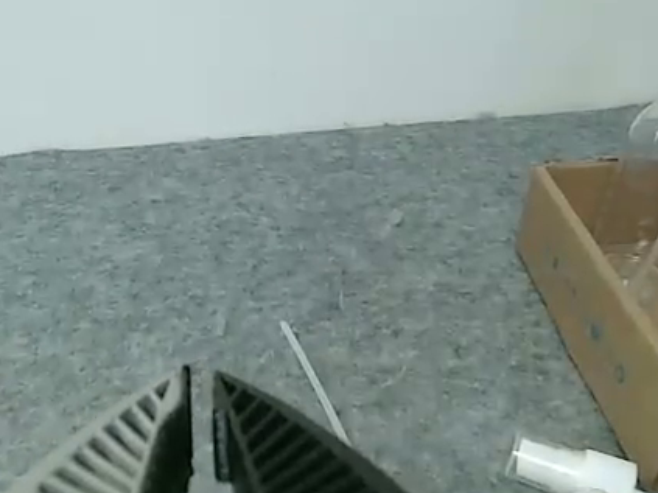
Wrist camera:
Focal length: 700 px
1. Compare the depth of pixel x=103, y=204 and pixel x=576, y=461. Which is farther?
Pixel x=103, y=204.
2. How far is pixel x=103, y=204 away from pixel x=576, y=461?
35.8 centimeters.
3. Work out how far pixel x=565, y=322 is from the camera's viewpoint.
40.2 centimeters.
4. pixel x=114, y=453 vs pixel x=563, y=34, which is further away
Pixel x=563, y=34.
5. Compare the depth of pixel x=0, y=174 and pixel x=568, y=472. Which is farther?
Pixel x=0, y=174.
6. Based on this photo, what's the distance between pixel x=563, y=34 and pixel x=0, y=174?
47.6 centimeters.
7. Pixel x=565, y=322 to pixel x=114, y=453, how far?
34.2 centimeters.
